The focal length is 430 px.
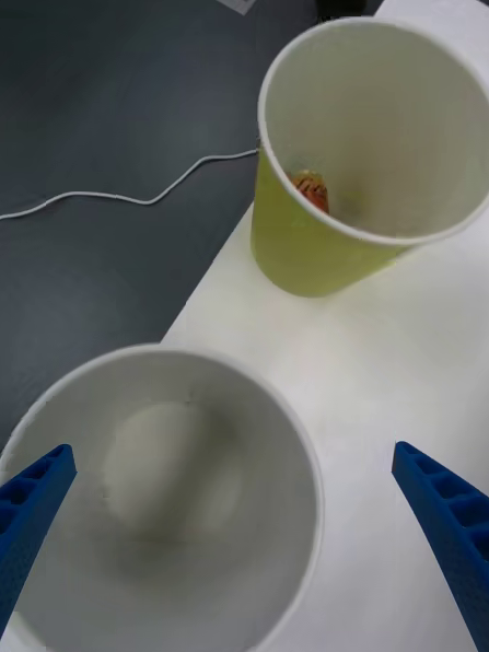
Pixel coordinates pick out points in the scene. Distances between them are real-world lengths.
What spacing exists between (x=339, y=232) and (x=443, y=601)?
45.1 centimetres

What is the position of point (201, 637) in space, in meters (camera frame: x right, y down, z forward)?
(-0.029, 0.214, 0.289)

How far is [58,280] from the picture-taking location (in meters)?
1.295

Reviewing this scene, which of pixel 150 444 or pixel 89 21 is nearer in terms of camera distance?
pixel 150 444

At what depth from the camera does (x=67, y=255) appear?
1317mm

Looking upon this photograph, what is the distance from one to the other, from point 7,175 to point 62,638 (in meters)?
1.453

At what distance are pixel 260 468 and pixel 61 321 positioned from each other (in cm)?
102.5

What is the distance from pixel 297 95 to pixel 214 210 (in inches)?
39.92

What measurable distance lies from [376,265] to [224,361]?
0.186m

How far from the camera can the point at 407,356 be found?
1.833ft

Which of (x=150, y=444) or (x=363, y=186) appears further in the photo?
(x=363, y=186)

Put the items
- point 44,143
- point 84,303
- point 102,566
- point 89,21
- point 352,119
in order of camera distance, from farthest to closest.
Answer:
point 89,21
point 44,143
point 84,303
point 352,119
point 102,566

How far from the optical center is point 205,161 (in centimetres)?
144.4

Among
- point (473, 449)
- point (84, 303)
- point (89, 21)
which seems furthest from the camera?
point (89, 21)

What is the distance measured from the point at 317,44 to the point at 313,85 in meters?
0.044

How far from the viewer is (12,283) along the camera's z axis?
1279 mm

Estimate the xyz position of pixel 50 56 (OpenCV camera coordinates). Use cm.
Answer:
(-68.0, -94.7, 150.0)

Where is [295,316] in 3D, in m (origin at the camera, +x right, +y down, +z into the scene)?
(0.066, -0.012, 0.553)

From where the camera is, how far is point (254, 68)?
5.164 ft

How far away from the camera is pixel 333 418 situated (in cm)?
52.6

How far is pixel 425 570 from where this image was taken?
19.53 inches

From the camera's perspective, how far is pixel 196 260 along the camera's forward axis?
1.354 meters

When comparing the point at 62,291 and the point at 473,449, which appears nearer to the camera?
the point at 473,449
